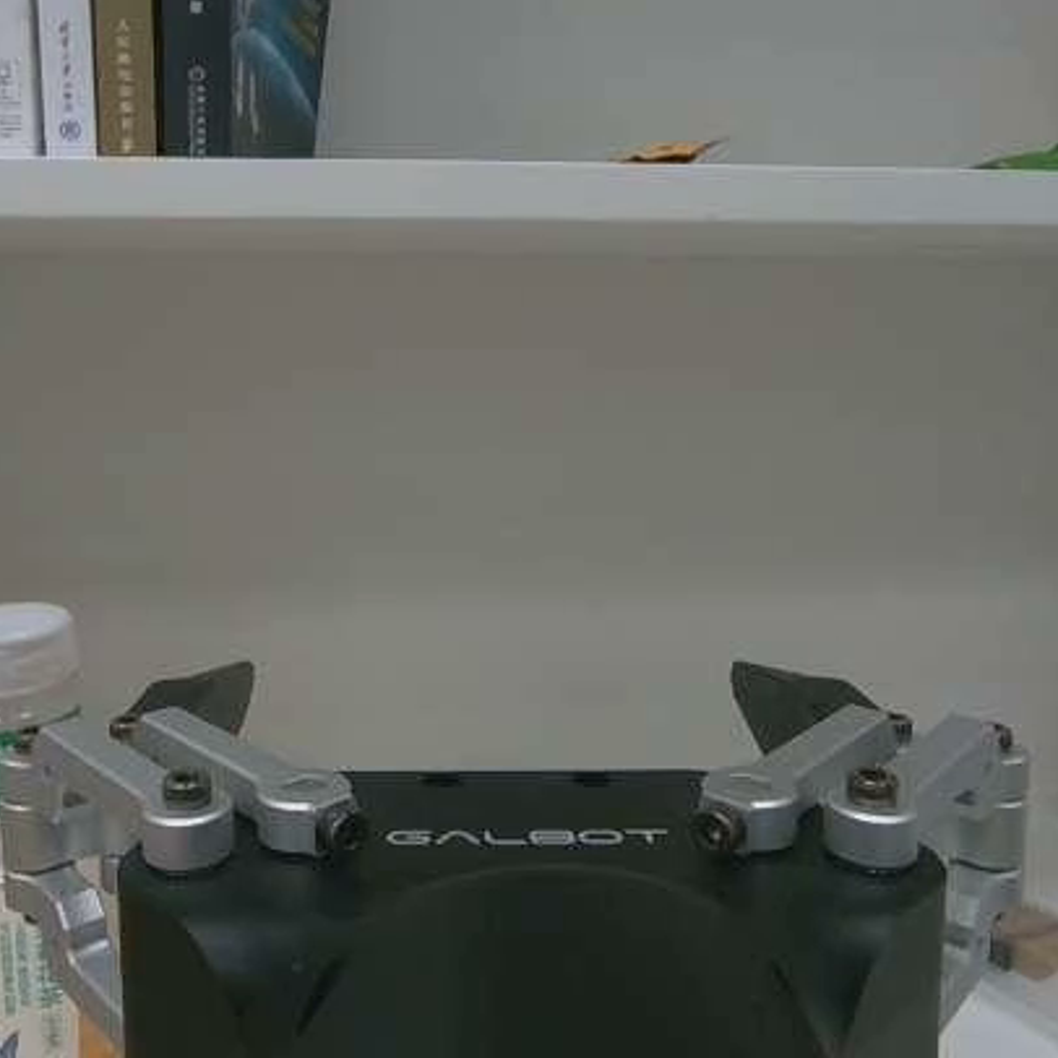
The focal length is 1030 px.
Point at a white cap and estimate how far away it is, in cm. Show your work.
Location: (16, 647)
Opposite edges: (9, 605), (9, 697)
Size in the image = 697 - 605 = 92 px
True size ≈ 3.0 cm
Depth = focal length × true size / size in the image = 1030 × 3.0 / 92 = 33.6 cm
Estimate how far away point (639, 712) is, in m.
0.601
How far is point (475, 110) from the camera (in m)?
0.547
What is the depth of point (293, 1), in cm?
46.8
